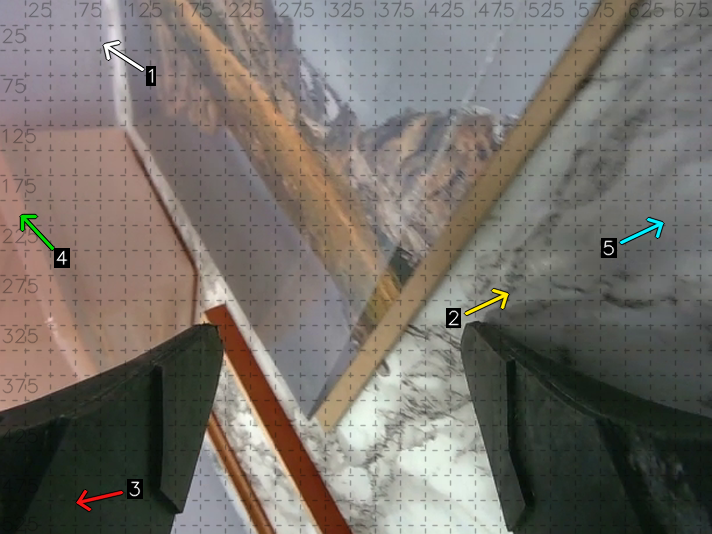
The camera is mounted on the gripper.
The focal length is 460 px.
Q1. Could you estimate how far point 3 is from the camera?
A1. 74 mm.

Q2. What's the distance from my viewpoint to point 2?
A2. 135 mm.

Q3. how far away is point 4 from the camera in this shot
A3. 373 mm.

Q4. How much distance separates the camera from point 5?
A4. 94 mm.

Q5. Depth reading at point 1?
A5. 405 mm.

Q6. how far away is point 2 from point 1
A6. 431 mm.

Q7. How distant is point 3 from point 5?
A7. 121 mm.

